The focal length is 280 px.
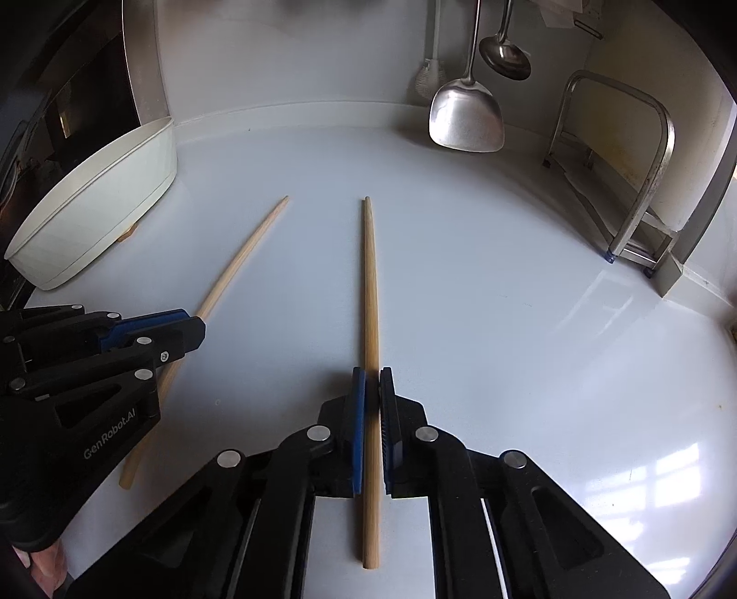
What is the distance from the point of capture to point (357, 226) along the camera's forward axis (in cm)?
20.0

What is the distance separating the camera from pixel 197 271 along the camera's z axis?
172 mm

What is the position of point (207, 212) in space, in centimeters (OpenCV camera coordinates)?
(-14.7, -9.3, 21.7)

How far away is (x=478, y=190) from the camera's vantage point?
0.242m

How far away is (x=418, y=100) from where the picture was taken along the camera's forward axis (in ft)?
1.047

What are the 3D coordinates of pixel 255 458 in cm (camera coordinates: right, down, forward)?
(-3.3, 4.2, 7.0)

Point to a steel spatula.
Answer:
[465,120]

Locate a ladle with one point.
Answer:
[505, 55]

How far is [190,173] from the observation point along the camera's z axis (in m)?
0.279

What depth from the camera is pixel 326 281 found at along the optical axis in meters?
0.167

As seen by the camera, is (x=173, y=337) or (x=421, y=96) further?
(x=421, y=96)

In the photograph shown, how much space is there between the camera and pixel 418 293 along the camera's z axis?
0.163m

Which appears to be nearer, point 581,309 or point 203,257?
point 581,309

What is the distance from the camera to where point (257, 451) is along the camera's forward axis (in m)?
0.108

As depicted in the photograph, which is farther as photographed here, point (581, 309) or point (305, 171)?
point (305, 171)

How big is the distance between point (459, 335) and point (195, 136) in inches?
21.76

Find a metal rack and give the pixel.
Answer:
(645, 184)

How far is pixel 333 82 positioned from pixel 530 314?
405 mm

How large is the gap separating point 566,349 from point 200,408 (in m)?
0.207

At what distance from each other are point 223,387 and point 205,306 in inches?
2.19
